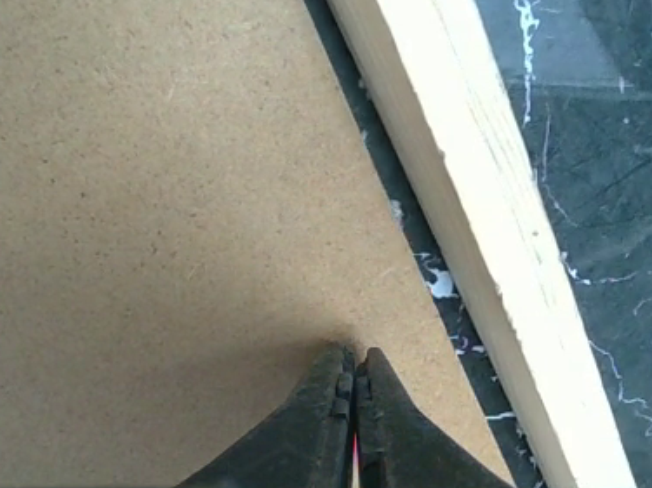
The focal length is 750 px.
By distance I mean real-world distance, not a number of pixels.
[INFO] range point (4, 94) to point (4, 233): 2 cm.
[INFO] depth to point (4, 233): 11 cm.
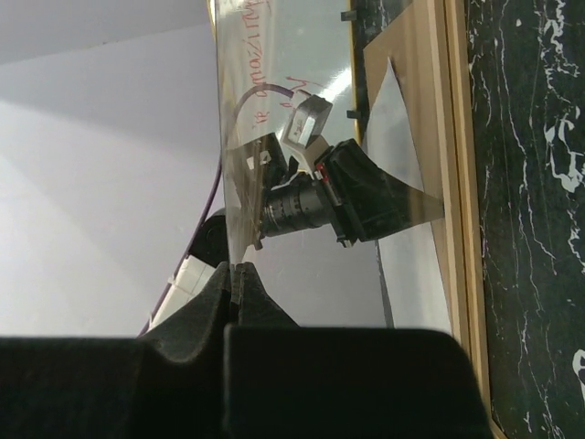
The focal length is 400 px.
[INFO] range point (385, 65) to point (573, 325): 40 cm.
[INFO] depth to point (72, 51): 82 cm.
